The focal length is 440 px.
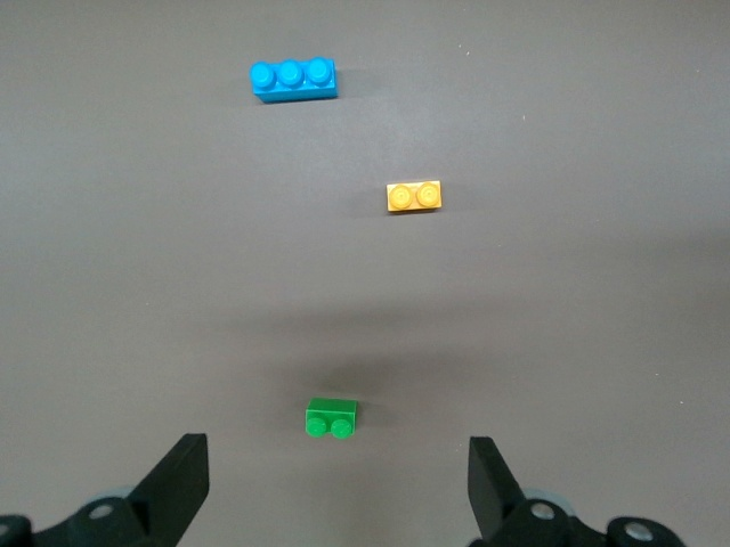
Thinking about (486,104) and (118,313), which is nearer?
(486,104)

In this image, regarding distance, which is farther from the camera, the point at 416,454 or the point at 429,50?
the point at 416,454

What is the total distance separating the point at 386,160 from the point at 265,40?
204mm

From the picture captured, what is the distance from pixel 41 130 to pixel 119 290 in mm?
220

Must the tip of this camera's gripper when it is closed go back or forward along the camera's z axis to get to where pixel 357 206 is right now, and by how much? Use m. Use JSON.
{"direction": "forward", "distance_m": 0.395}

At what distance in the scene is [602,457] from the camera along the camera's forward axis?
0.605 m

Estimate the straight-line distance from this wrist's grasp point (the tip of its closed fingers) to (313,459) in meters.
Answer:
0.495

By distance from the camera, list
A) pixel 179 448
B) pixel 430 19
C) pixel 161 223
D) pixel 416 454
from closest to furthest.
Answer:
pixel 179 448 → pixel 430 19 → pixel 161 223 → pixel 416 454

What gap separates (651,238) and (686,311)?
10.9 centimetres

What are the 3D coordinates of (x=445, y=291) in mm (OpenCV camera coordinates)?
(99, 16, 573)

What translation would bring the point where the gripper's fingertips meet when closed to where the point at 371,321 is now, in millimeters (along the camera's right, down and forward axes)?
(14, -5, 418)

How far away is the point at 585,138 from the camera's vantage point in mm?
539

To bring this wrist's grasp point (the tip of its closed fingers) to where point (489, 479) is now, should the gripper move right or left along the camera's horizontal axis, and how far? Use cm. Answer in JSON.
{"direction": "right", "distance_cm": 4.5}

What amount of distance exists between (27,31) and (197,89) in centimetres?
21.3

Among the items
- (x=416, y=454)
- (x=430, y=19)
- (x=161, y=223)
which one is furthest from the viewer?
(x=416, y=454)

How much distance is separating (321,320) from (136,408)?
0.290 metres

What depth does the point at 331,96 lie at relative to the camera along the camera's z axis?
53.8 cm

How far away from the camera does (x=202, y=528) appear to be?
63.8 centimetres

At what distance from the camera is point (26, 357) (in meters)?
0.601

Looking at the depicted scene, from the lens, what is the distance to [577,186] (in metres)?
0.548

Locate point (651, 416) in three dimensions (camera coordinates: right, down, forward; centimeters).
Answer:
(38.4, 18.7, 59.4)

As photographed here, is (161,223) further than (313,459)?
No

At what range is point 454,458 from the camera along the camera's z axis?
61.0cm

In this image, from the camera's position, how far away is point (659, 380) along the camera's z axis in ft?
1.920

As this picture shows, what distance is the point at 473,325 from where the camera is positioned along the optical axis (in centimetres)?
58.0

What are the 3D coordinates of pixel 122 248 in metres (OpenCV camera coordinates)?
(-0.322, -0.039, 0.574)

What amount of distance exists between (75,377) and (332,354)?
1.174 feet
